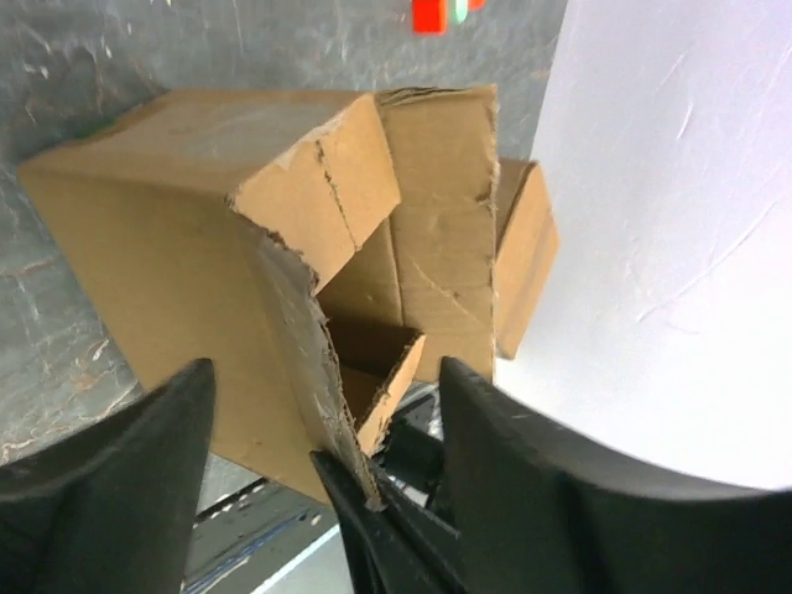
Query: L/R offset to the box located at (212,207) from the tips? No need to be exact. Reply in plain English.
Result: To line the gripper up with the box located at (212,207), it needs to move 3cm left.
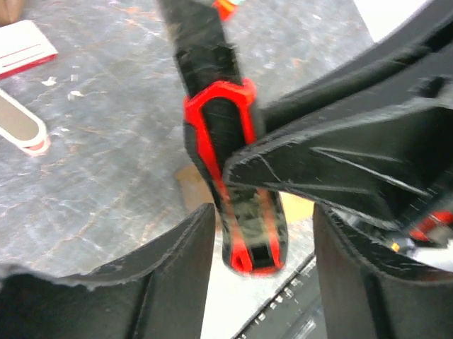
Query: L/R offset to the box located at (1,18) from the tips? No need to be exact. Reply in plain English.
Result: To line the gripper up with the box located at (1,18), it needs to move 25cm left.
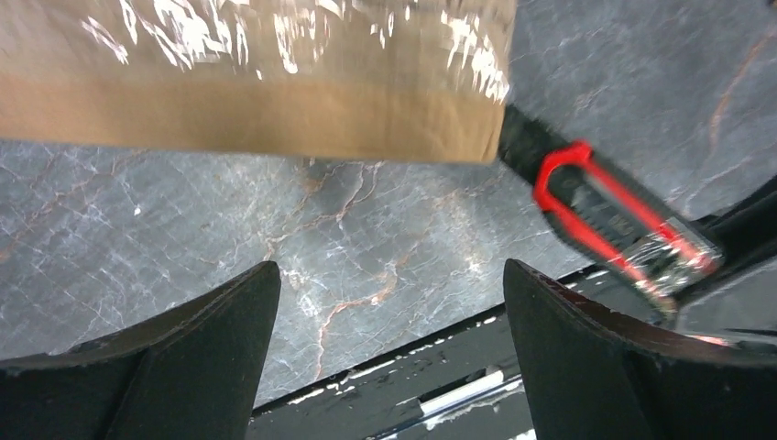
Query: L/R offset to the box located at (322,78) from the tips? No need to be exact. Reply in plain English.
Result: To line the gripper up with the box, it needs to move 2cm left.
